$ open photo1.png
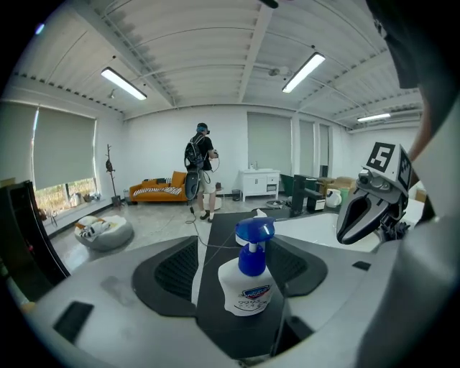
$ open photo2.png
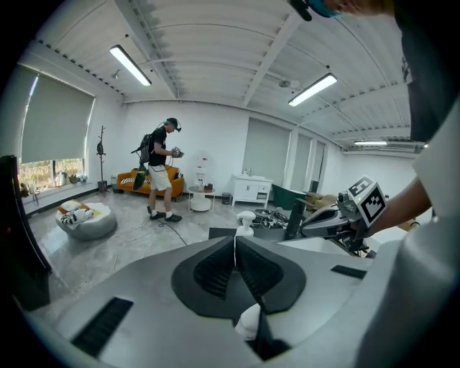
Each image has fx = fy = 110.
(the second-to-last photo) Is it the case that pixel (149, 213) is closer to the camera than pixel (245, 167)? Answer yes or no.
Yes
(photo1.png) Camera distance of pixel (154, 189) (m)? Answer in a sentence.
The estimated depth of pixel (154, 189) from the camera is 2.61 m.
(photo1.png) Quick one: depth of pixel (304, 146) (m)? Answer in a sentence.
From the look of it, pixel (304, 146) is 3.34 m from the camera.
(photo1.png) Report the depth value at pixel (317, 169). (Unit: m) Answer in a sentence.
The camera depth at pixel (317, 169) is 3.41 m.
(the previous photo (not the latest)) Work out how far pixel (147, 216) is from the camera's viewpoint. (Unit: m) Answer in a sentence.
Seen from the camera, pixel (147, 216) lies at a depth of 1.96 m.
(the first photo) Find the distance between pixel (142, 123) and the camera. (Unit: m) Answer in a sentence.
In camera coordinates, pixel (142, 123) has a depth of 2.63 m.
